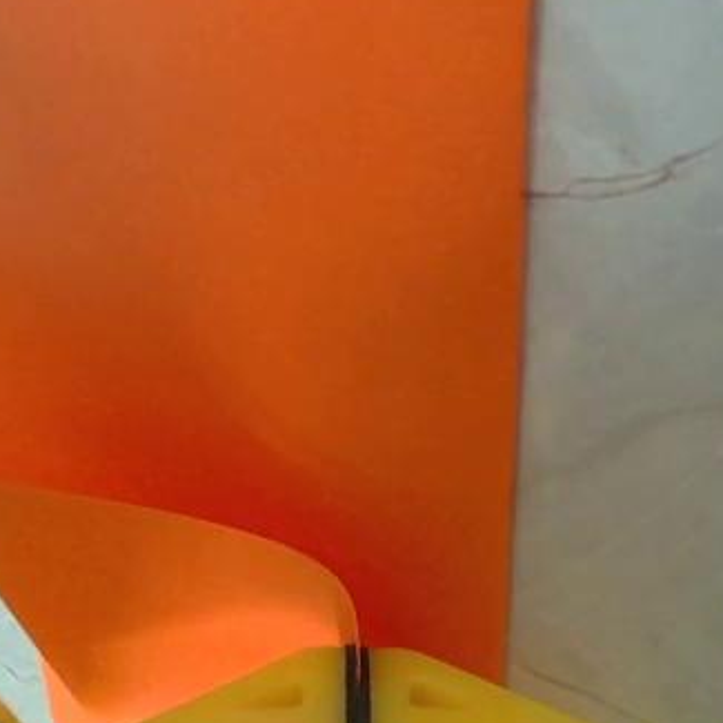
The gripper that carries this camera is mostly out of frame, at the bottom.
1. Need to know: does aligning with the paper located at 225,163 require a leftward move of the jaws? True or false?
True.
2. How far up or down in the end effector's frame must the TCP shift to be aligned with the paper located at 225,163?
Up by 5.2 centimeters.
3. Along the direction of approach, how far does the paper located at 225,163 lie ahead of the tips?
2.0 centimeters.
